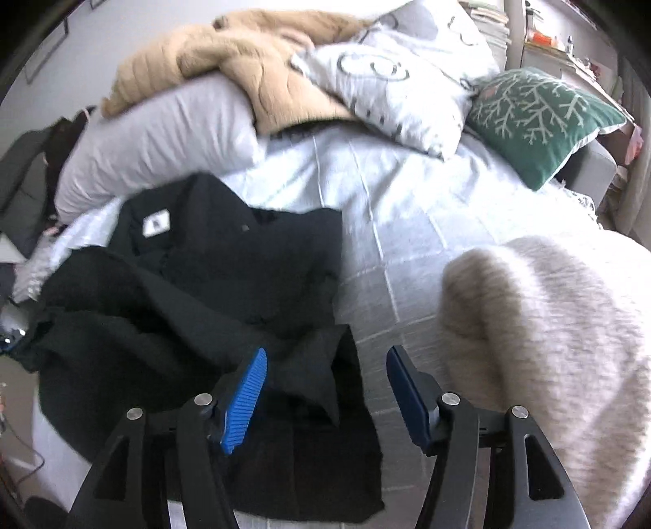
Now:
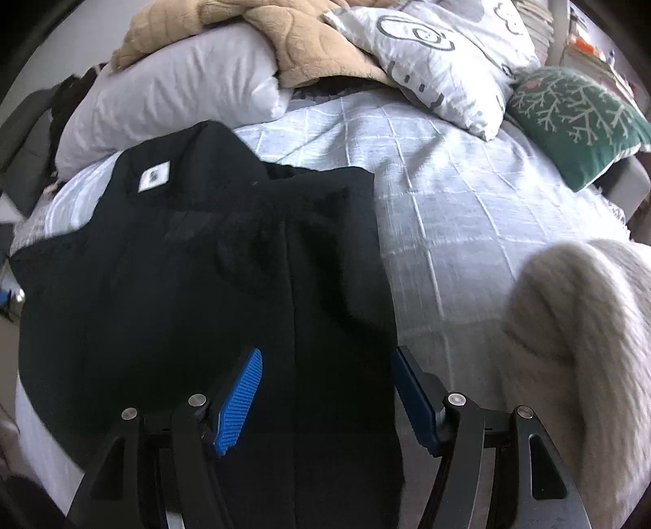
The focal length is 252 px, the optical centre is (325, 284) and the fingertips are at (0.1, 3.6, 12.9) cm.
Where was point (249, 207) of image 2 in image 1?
[241, 250]
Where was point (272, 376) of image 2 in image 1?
[271, 383]
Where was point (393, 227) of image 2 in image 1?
[358, 255]
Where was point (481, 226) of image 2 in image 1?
[431, 243]
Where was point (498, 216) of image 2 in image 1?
[448, 231]
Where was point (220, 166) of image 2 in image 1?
[214, 214]
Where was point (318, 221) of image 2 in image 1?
[299, 259]
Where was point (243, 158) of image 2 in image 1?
[232, 206]
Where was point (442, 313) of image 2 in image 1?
[398, 318]
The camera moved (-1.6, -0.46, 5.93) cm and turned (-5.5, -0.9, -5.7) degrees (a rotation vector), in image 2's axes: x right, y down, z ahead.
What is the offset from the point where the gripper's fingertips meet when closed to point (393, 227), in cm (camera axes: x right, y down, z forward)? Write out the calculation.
Match in image 1: (358, 255)
Lens distortion: too large to triangulate
Depth by eye ≈ 22.1 cm
Right of the camera ≈ 6.2 cm
Down from the camera ≈ -5.2 cm
From the fingertips = (right, down, depth) - fingertips = (6.2, -5.2, 22.1) - (0.1, 3.6, 12.9) = (6.1, -8.8, 9.2) cm
Between the fingers? no
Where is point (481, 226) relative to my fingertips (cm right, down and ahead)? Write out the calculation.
Match in image 1: (431, 243)
Lens distortion: too large to triangulate
Depth by eye ≈ 20.1 cm
Right of the camera ≈ 14.7 cm
Down from the camera ≈ -5.4 cm
From the fingertips = (right, down, depth) - fingertips = (14.7, -5.4, 20.1) - (0.1, 3.6, 12.9) = (14.6, -9.0, 7.2) cm
Between the fingers? no
